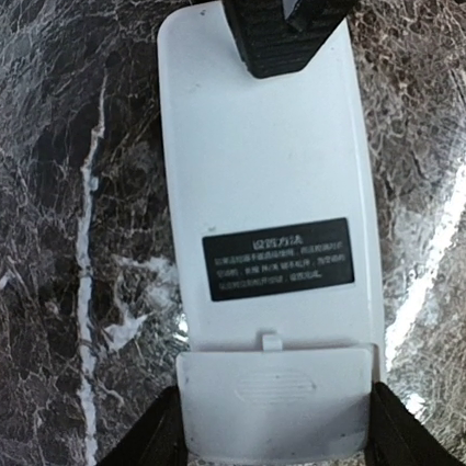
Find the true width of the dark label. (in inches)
0.6 inches
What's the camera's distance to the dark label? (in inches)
3.6 inches
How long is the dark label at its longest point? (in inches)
1.4 inches
